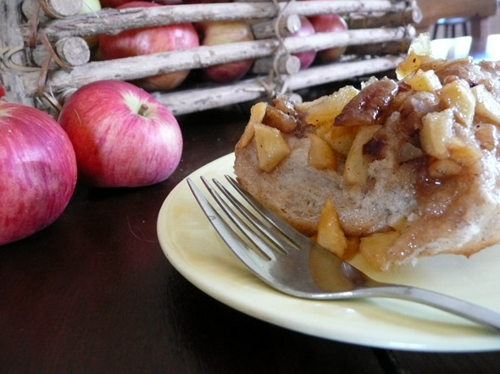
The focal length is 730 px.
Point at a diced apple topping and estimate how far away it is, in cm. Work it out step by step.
Pixel: (331, 230)
Endpoints: (326, 199), (339, 256)
Apparent span = √((339 - 326)² + (256 - 199)²) = 58 px
Real span ≈ 2.3 cm
Distance = focal length × real span / apparent span = 730 × 2.3 / 58 = 28.9 cm
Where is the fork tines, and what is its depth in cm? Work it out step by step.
Pixel: (241, 220)
Endpoints: (188, 178), (286, 251)
Apparent span = √((286 - 188)² + (251 - 178)²) = 122 px
Real span ≈ 4.8 cm
Distance = focal length × real span / apparent span = 730 × 4.8 / 122 = 28.7 cm
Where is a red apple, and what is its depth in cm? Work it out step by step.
Pixel: (121, 134)
Endpoints: (66, 101), (175, 168)
Apparent span = √((175 - 66)² + (168 - 101)²) = 128 px
Real span ≈ 6.9 cm
Distance = focal length × real span / apparent span = 730 × 6.9 / 128 = 39.4 cm
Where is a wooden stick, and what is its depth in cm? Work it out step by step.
Pixel: (204, 57)
Endpoints: (25, 81), (408, 30)
Apparent span = √((408 - 25)² + (81 - 30)²) = 386 px
Real span ≈ 25.4 cm
Distance = focal length × real span / apparent span = 730 × 25.4 / 386 = 48.0 cm
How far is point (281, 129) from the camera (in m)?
0.312
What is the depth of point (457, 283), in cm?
26.1
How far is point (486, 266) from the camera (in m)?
0.271
